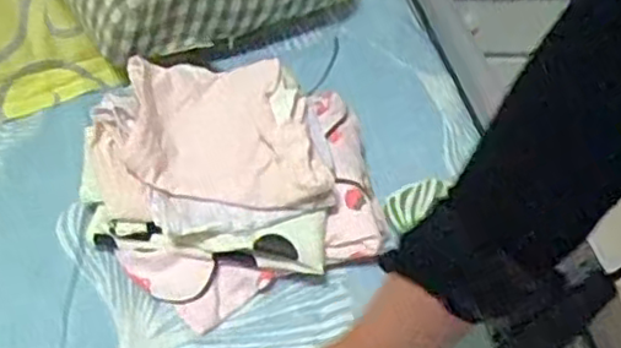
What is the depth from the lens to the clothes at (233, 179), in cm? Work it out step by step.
Edge pixels: (79, 195), (376, 197)
True span across the line of sight ≈ 25.0 cm
Span in pixels = √((376 - 79)² + (197 - 195)²) = 297 px
Focal length ≈ 770 px
Distance = focal length · true span / span in pixels = 770 · 25.0 / 297 = 64.8 cm
